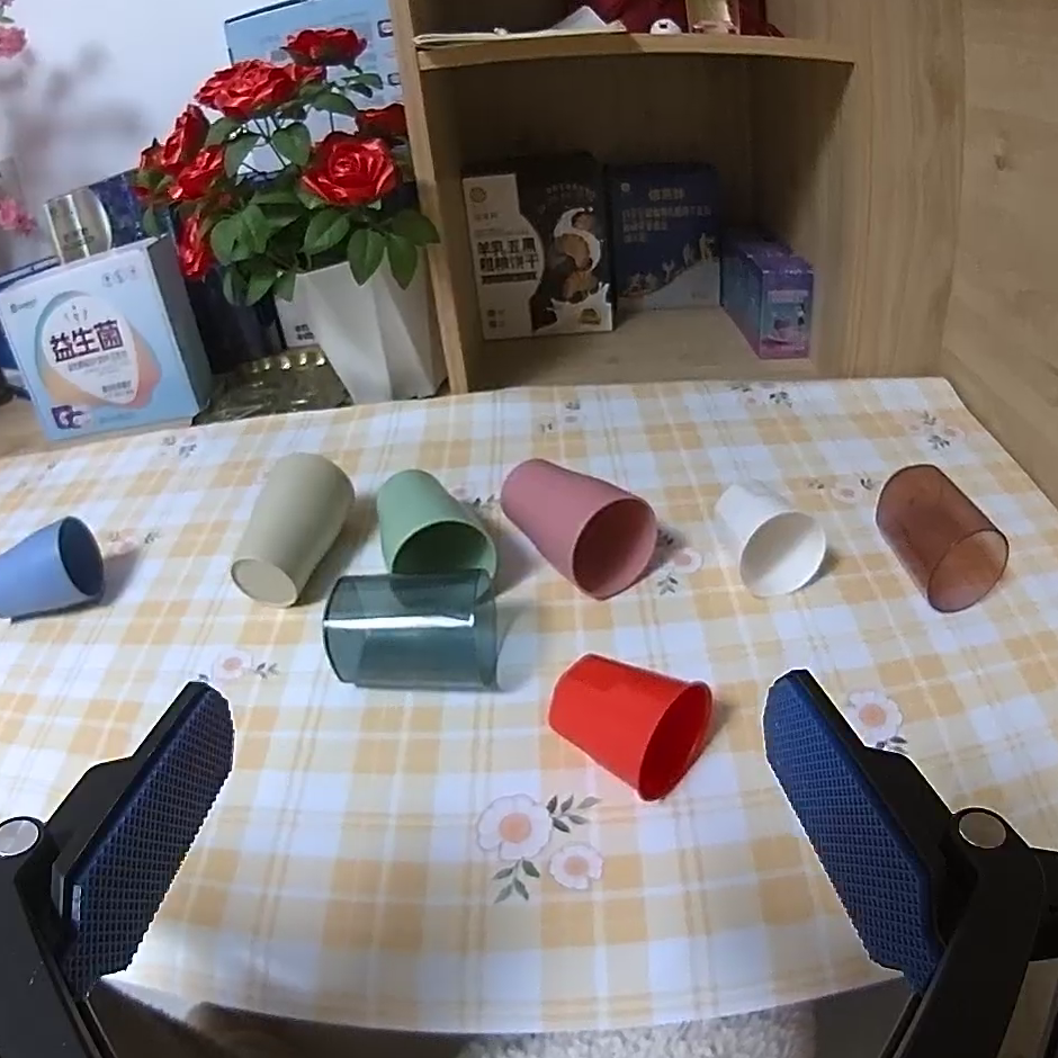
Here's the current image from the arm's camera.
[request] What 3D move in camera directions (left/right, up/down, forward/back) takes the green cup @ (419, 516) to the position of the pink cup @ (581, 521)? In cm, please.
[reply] Right by 10.1 centimetres; down by 0.3 centimetres; back by 1.8 centimetres.
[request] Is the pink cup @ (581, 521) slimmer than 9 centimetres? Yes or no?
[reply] Yes.
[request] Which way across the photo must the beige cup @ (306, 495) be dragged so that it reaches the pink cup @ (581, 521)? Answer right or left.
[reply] Right.
